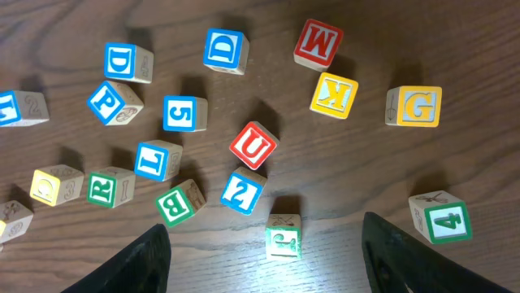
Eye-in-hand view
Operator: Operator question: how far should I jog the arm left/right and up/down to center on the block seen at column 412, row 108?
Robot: 4.6 inches to the right, 0.5 inches up.
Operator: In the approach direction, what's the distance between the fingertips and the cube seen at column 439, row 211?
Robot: Roughly 3.7 inches.
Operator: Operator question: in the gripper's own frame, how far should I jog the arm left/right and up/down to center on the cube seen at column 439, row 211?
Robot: 5.6 inches to the right, 2.3 inches down.
